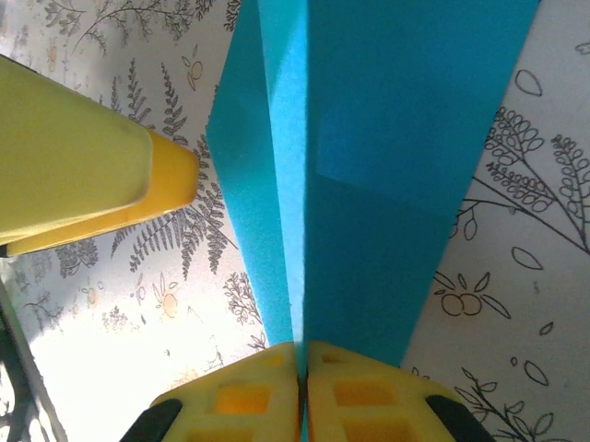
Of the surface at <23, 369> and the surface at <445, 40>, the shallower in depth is the surface at <445, 40>.
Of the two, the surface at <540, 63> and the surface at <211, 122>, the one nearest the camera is the surface at <540, 63>.
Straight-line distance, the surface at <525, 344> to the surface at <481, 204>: 3.1 centimetres.
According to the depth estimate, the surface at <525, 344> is 7.5 centimetres from the camera.
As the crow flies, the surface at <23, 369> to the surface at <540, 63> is 37.6 centimetres.
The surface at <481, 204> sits 8.1 centimetres from the camera.
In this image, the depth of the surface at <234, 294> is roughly 13.1 centimetres.
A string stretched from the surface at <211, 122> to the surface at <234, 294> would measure 6.6 centimetres.
